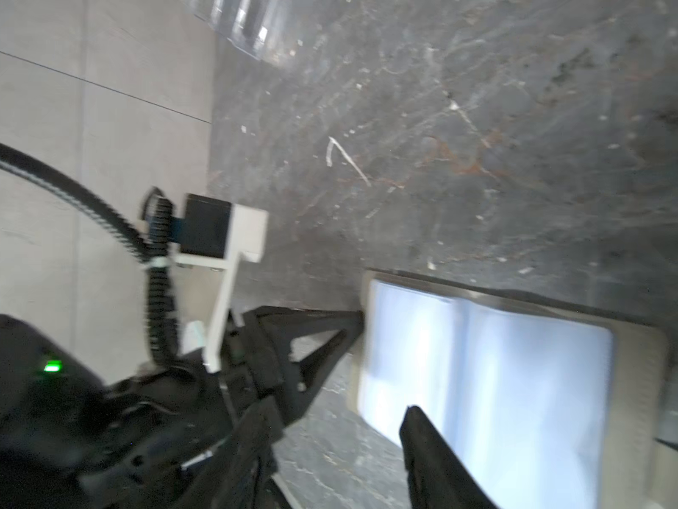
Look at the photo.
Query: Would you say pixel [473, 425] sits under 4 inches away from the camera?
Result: No
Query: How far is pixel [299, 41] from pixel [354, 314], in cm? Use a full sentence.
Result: Pixel [299, 41] and pixel [354, 314] sit about 28.7 centimeters from each other.
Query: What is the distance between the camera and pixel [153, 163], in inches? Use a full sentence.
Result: The range from the camera to pixel [153, 163] is 20.8 inches.
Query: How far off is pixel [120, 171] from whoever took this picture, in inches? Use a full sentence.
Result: The camera sees pixel [120, 171] at a depth of 19.5 inches.
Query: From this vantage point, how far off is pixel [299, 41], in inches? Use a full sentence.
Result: Pixel [299, 41] has a depth from the camera of 12.5 inches.
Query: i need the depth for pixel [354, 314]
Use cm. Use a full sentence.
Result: Pixel [354, 314] appears at a camera distance of 21.9 centimeters.
